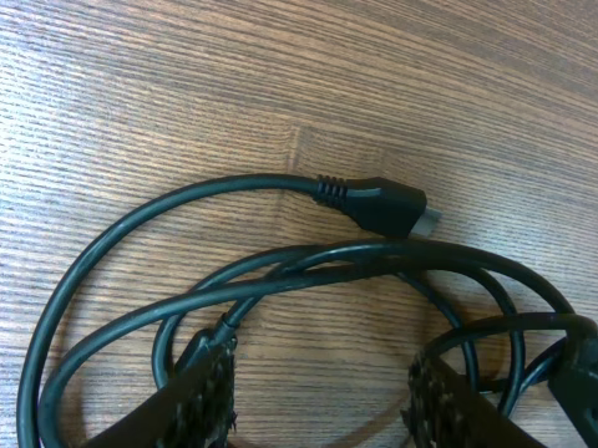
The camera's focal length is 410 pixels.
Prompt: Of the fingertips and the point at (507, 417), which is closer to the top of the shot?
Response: The fingertips

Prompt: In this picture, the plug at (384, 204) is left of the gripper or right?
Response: Right

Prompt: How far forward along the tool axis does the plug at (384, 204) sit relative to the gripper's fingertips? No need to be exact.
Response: Approx. 7 cm

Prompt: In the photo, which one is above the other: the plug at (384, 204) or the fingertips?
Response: The plug at (384, 204)

